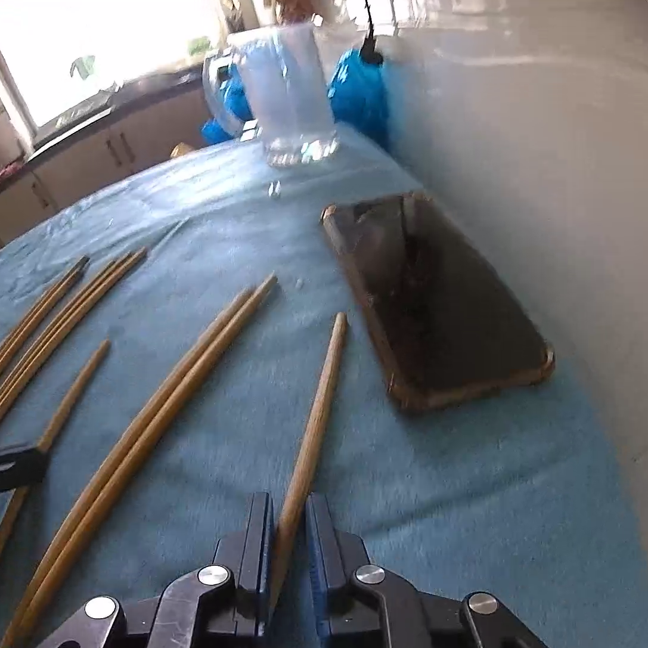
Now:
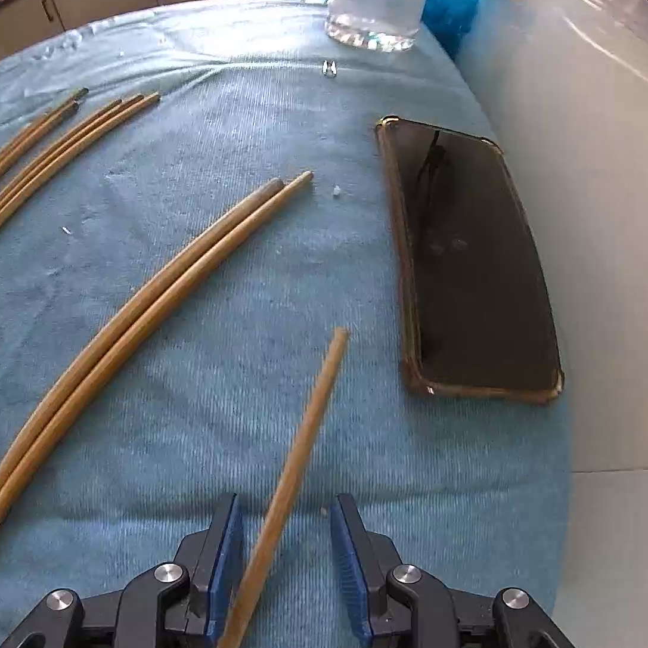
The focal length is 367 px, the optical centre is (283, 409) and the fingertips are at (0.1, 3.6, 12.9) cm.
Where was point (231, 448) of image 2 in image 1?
[245, 509]
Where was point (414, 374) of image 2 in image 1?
[401, 397]
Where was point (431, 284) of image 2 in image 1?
[396, 322]
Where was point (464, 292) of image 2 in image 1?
[428, 317]
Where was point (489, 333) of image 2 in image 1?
[462, 341]
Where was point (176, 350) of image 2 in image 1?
[188, 441]
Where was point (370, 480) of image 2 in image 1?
[386, 507]
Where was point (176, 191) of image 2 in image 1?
[171, 320]
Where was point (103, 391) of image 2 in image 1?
[131, 483]
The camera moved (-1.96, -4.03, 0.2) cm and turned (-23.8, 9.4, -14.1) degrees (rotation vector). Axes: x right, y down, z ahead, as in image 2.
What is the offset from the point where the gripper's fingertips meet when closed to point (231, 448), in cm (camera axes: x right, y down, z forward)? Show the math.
Same point in image 1: (245, 509)
Lens distortion: small
With the camera's turn undone = (245, 509) rotated by (23.8, -9.4, 14.1) degrees = (179, 336)
Shift in y = 336 - 448 = -112 px
Pixels from centre = 336 - 409 = -73 px
Depth = (focal length * move down - pixels from centre * move ahead) / shift = (367 * (-4.03) - (-73) * 0.2) / (-112) = (-1479.01 - (-14.6)) / (-112) = -1464.41 / (-112) = 13.1 cm
Right of the camera = (x - centre x) * depth / focal length = (231 - 283) * 13.1 / 367 = -1.9 cm
Down from the camera = (y - centre y) * depth / focal length = (448 - 409) * 13.1 / 367 = 1.4 cm
Offset = (right, down, depth) - fingertips = (-1.9, 1.4, 13.1) - (0.1, 3.6, 12.9) = (-2.0, -2.2, 0.2) cm
Would closing now pinch that exact spot? no
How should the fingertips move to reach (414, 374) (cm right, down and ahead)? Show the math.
Same point in image 1: (401, 397)
Lens distortion: small
With the camera's turn undone = (401, 397) rotated by (23.8, -9.4, 14.1) degrees = (363, 263)
Shift in y = 263 - 374 = -111 px
Pixels from centre = 263 - 409 = -146 px
Depth = (focal length * move down - pixels from centre * move ahead) / shift = (367 * (-4.03) - (-146) * 0.2) / (-111) = (-1479.01 - (-29.2)) / (-111) = -1449.81 / (-111) = 13.1 cm
Right of the camera: about 4.9 cm
Down from the camera: about -1.3 cm
Offset = (right, down, depth) - fingertips = (4.9, -1.3, 13.1) - (0.1, 3.6, 12.9) = (4.8, -4.9, 0.2) cm
Would closing now pinch that exact spot? no
